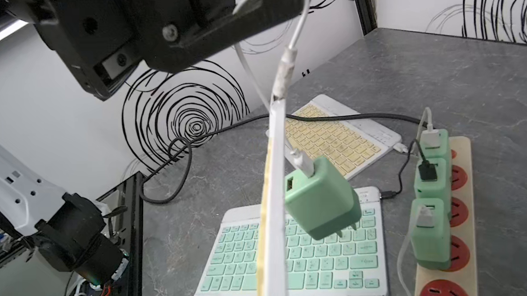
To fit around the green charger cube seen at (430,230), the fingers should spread 3.1 centimeters.
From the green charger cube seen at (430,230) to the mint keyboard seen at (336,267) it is 12.6 centimeters.
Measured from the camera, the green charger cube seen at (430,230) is 24.3 centimeters away.
